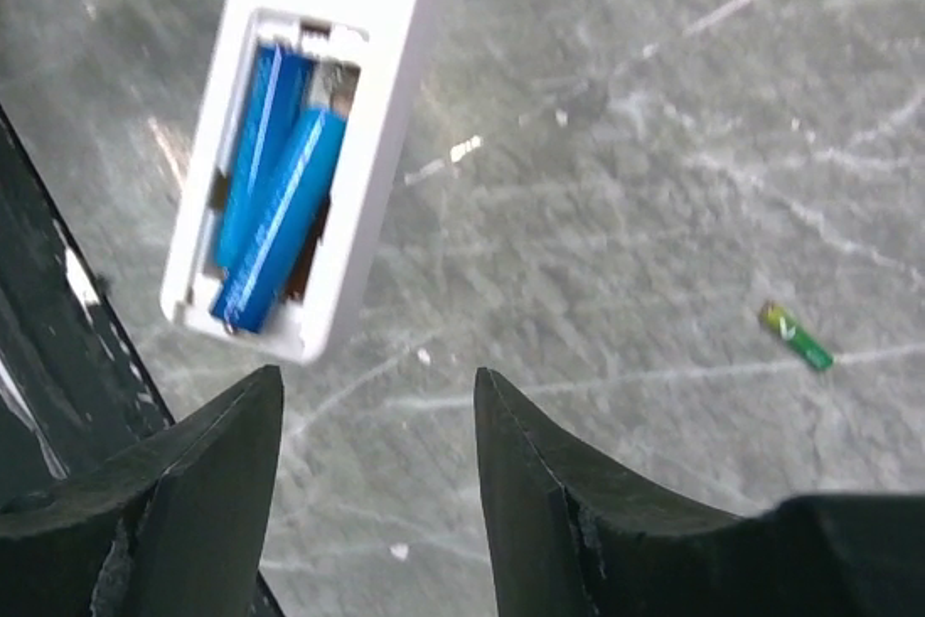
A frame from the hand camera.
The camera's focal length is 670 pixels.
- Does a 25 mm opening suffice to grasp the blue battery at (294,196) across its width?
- yes
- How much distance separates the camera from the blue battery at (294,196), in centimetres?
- 11.9 cm
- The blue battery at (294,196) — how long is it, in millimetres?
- 43 mm
